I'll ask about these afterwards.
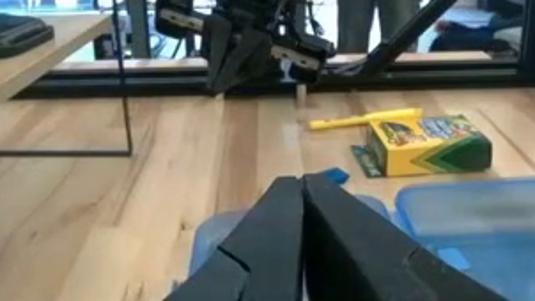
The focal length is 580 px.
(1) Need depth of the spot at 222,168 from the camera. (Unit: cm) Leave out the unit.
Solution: 56.5
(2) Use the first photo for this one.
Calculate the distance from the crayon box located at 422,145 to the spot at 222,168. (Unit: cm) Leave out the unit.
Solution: 19.2
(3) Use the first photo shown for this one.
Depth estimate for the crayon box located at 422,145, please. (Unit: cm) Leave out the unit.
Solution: 54.6
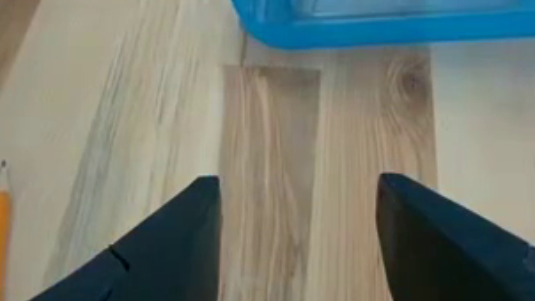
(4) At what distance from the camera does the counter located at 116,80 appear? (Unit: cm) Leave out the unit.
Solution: 23.6
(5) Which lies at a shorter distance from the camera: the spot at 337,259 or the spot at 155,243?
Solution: spot at 155,243
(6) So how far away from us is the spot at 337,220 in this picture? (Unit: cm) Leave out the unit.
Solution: 20.4
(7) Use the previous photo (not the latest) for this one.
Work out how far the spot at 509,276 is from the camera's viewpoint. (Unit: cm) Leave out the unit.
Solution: 40.7
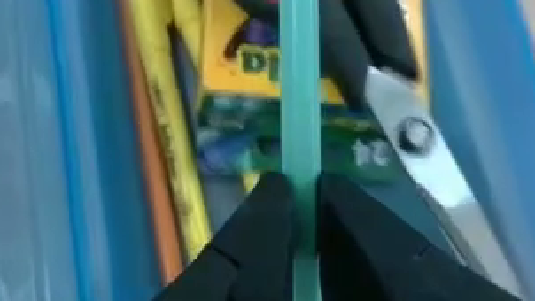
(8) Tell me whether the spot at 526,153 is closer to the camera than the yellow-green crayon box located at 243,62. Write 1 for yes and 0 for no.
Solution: 0
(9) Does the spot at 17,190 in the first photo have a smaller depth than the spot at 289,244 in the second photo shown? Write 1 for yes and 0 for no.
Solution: 0
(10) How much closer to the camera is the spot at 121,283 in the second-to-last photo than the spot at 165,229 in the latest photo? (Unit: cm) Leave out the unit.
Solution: 12.1
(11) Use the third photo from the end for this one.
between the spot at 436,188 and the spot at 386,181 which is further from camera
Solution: spot at 386,181
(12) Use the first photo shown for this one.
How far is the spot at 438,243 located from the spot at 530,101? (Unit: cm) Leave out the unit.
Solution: 37.5
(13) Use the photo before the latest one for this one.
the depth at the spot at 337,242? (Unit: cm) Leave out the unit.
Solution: 20.0
